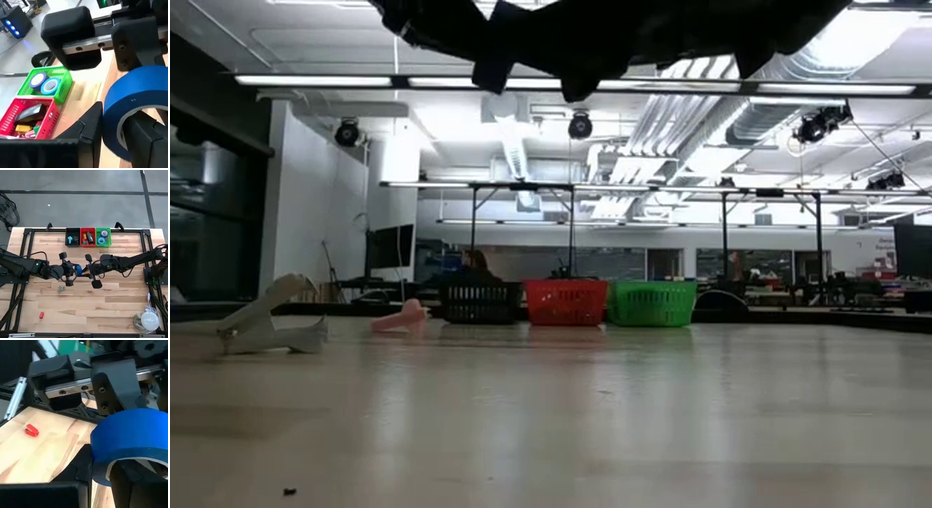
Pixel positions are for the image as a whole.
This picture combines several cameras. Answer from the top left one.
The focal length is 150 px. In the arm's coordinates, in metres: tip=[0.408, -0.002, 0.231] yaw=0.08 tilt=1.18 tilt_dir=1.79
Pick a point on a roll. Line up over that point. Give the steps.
Roll: at (152, 97)
Going straight down, the gripper lands at: (112, 112)
Gap right in the image ≈ 0.027 m
Gap up in the image ≈ -0.013 m (measured parallel to the ground, though from here the point appears above the landing spot)
Image right, in the arm's axes = (cos(yaw), sin(yaw)) = (cos(0.08), sin(0.08)) = (0.997, 0.080)
Image up, in the arm's axes = (-sin(yaw), cos(yaw)) = (-0.080, 0.997)
Move = gap right × image right + gap up × image up = 0.027 × (0.997, 0.080) + (-0.013) × (-0.080, 0.997) = (0.028, -0.011) m
Target = tip + move = (0.408, -0.002) + (0.028, -0.011) = (0.436, -0.013) m
Length of the move = √(0.028² + (-0.011)²) = 0.030 m
Already lined up (within 0.02 m)? 0.030 ≥ 0.02, so no
